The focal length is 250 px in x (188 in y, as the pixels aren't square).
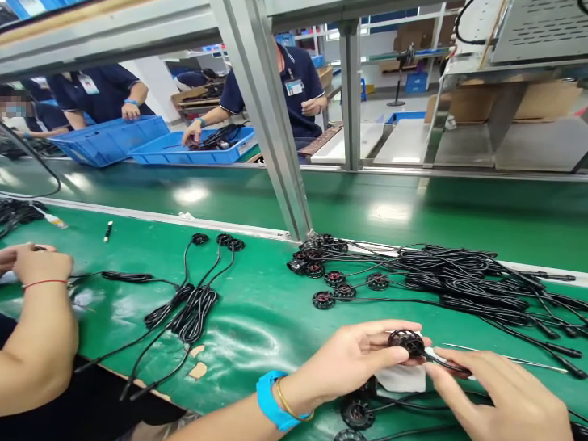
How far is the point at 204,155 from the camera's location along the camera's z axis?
110.5 centimetres

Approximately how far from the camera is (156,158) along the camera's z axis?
4.021ft

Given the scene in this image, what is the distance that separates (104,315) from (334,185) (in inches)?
28.54

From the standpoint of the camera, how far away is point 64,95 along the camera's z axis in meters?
1.580

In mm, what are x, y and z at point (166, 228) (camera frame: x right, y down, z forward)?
(-355, 31, 727)

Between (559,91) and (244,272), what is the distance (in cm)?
141.1

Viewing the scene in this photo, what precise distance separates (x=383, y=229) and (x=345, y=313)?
0.576 meters

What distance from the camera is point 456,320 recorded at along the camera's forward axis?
1.185 feet

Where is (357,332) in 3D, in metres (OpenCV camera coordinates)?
(0.073, 0.170, 0.275)

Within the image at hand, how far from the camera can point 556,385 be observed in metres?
0.277

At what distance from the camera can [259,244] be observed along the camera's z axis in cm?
60.3

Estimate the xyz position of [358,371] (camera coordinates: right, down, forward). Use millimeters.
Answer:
(65, 201, 239)

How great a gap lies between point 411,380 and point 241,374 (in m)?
0.225

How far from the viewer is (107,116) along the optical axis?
63.61 inches

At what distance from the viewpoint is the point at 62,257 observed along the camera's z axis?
53.1cm

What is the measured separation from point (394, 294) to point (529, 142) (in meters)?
0.936

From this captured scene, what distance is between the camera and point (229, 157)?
42.24 inches
